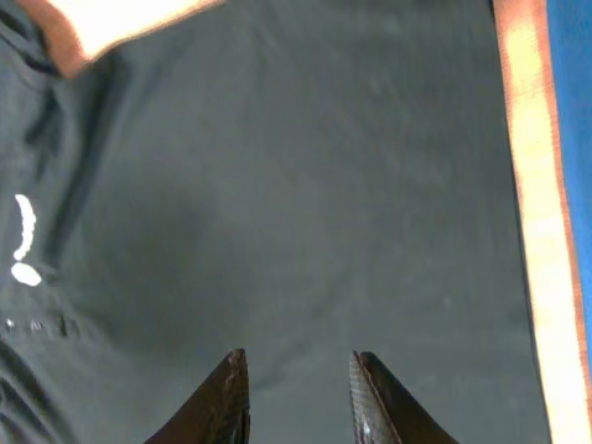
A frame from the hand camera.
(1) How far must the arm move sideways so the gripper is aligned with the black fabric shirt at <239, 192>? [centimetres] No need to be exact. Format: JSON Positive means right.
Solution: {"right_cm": -5}
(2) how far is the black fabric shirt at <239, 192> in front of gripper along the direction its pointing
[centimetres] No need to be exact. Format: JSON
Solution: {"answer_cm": 22}
